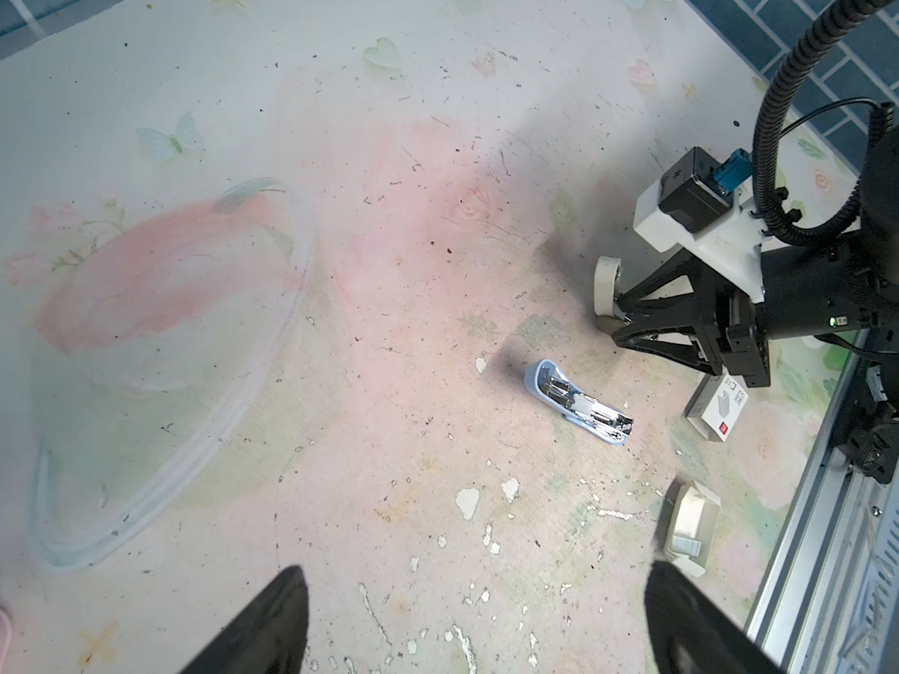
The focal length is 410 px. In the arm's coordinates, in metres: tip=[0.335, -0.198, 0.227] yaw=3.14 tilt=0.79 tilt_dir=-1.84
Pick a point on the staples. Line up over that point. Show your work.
Staples: pixel (687, 543)
Where the gripper would land: (392, 511)
Offset right in the image ≈ 0.245 m
Offset up in the image ≈ -0.031 m
Image right, in the arm's axes = (cos(yaw), sin(yaw)) = (cos(3.14), sin(3.14)) = (-1.000, 0.002)
Image up, in the arm's axes = (-sin(yaw), cos(yaw)) = (-0.002, -1.000)
Move = offset right × image right + offset up × image up = 0.245 × (-1.000, 0.002) + (-0.031) × (-0.002, -1.000) = (-0.245, 0.031) m
New position = tip + move = (0.335, -0.198) + (-0.245, 0.031) = (0.090, -0.167) m
Distance to move = √((-0.245)² + 0.031²) = 0.247 m
Already lined up (within 0.02 m)? 0.247 ≥ 0.02, so no
